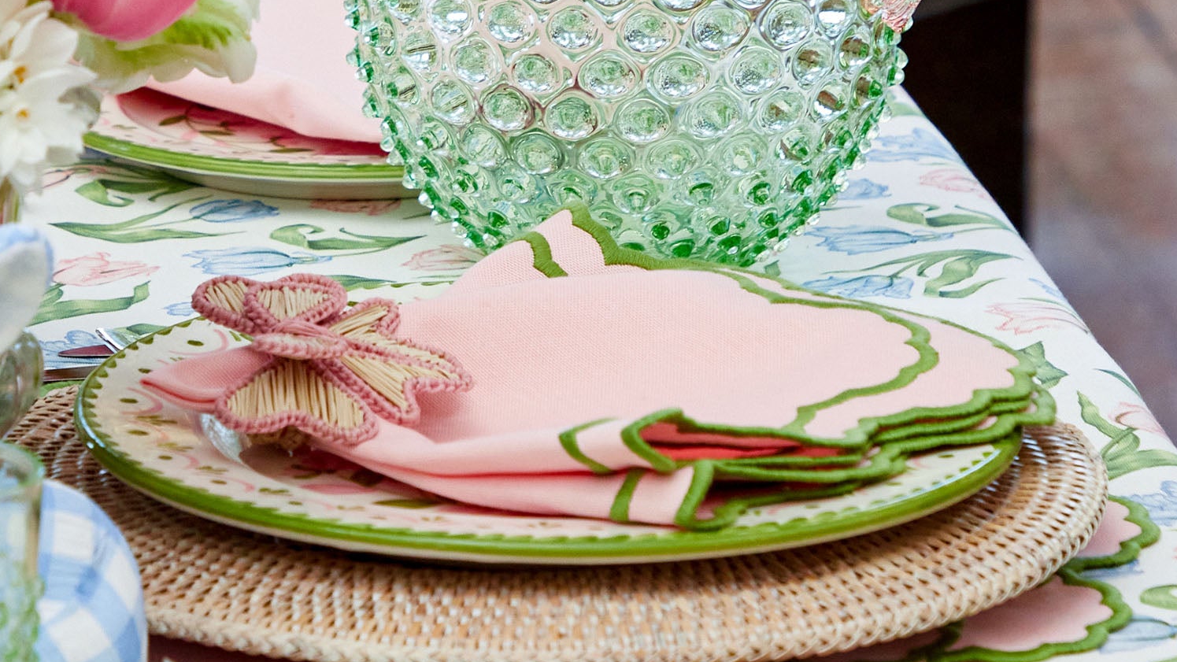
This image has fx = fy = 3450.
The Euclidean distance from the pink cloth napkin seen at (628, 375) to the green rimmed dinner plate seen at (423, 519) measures 11.1 cm.
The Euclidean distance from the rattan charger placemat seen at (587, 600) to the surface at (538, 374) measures 12.2 cm.
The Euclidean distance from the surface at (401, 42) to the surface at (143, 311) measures 13.0 cm.
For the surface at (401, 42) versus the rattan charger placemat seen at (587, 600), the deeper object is the surface at (401, 42).
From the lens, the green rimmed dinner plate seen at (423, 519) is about 95.8 cm away.
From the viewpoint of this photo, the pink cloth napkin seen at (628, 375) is 104.4 cm away.
